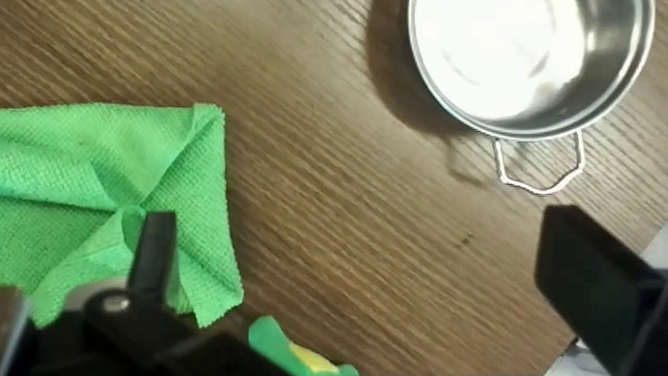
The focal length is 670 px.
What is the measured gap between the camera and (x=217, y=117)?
10.93 inches

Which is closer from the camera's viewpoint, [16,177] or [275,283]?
[16,177]

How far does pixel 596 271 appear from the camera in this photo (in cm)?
14.8

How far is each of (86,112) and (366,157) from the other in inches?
4.91

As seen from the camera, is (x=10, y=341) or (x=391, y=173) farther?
(x=391, y=173)

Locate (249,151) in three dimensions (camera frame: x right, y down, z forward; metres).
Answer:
(-0.038, -0.016, 0.293)

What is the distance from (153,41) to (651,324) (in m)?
0.228

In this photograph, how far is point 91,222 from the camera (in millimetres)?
279

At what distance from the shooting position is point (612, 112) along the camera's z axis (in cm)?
33.4

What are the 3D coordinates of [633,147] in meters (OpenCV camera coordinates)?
(0.141, -0.020, 0.338)

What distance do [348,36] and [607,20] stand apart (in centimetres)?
11.5

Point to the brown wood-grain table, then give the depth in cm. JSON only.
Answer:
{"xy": [322, 105], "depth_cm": 29.9}

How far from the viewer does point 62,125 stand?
0.268m

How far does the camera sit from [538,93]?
0.321 meters

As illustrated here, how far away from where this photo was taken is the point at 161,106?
0.932 ft

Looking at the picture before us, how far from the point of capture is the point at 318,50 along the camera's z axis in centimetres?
29.7

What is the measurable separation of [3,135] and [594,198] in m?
0.269

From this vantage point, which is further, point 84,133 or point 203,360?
point 84,133
